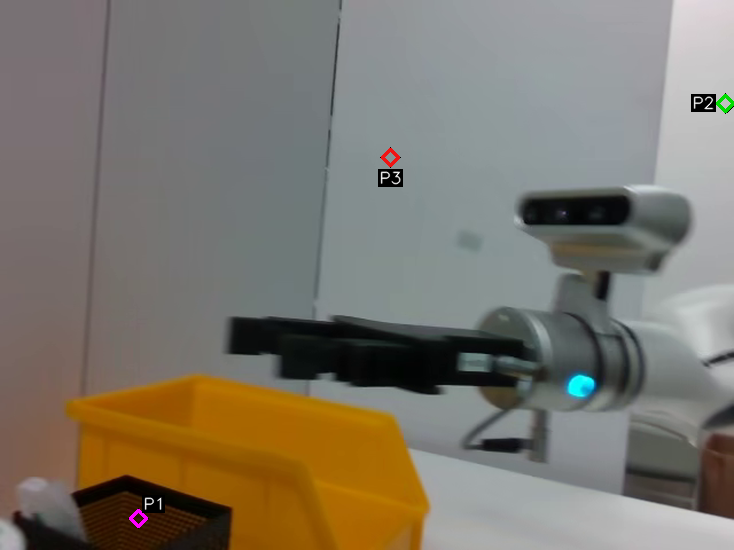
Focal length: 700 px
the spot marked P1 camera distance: 36.3 cm
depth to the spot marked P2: 246.1 cm
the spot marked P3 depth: 89.6 cm
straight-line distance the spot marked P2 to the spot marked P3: 204.5 cm
